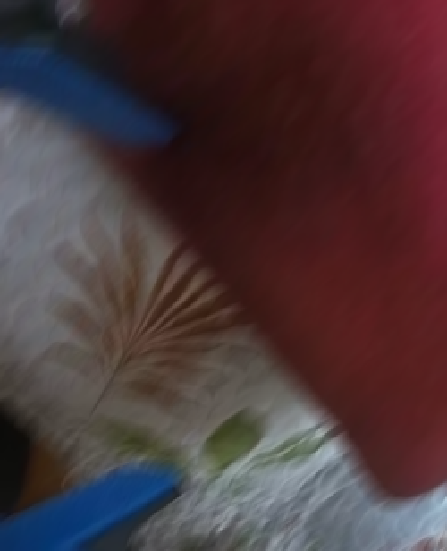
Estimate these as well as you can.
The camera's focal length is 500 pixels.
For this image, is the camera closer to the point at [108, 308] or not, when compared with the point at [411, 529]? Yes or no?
Yes.

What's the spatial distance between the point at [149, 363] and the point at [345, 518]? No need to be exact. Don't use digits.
Twenty-five centimetres.

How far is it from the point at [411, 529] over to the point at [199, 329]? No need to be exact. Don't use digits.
Twenty-eight centimetres.

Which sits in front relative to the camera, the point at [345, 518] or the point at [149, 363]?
The point at [149, 363].

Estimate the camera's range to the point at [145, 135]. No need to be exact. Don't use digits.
Twelve centimetres.

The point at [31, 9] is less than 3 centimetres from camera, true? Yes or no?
No.

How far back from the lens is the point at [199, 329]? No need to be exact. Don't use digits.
Twenty centimetres.

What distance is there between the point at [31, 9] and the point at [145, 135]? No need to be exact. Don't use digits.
Five centimetres.

